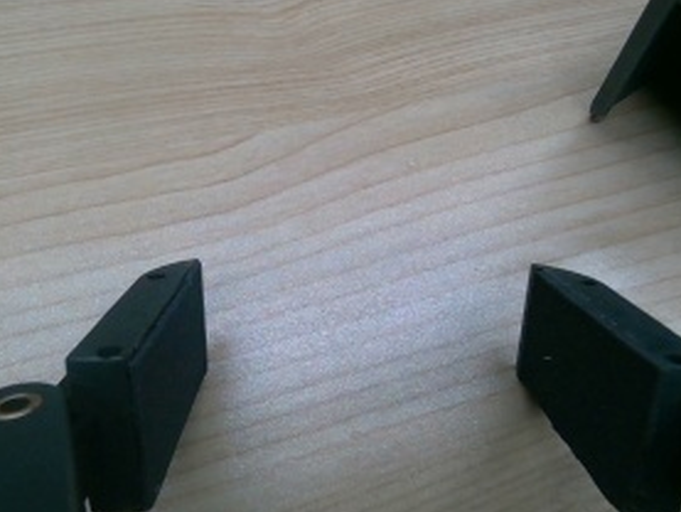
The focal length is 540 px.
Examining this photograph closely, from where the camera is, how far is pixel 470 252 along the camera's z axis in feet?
0.41

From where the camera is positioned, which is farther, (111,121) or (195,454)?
(111,121)

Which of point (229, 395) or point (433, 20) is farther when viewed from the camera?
point (433, 20)

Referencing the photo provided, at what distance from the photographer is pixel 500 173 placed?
5.42 inches

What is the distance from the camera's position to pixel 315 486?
0.324 ft

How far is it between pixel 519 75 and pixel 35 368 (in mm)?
145

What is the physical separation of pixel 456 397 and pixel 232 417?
0.04 m

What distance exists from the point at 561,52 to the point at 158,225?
0.13 m

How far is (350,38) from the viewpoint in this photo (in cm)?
16.1

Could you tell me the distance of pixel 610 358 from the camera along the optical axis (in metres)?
0.07

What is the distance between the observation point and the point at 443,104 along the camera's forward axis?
149 millimetres

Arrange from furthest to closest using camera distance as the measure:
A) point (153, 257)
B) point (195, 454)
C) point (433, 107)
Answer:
point (433, 107), point (153, 257), point (195, 454)

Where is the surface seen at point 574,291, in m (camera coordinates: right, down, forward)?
(0.035, 0.005, 0.081)

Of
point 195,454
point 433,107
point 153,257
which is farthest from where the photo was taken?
point 433,107

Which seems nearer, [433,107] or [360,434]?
[360,434]

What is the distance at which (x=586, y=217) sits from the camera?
0.433 feet

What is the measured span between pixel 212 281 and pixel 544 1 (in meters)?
0.14

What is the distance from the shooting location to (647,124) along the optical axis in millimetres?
149

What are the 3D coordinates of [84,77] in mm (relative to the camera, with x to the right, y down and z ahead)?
(-72, -50, 148)

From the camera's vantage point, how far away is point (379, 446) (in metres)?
0.10

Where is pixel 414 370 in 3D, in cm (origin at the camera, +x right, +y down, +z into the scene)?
(1.5, 2.4, 11.1)

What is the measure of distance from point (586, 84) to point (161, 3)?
129 mm
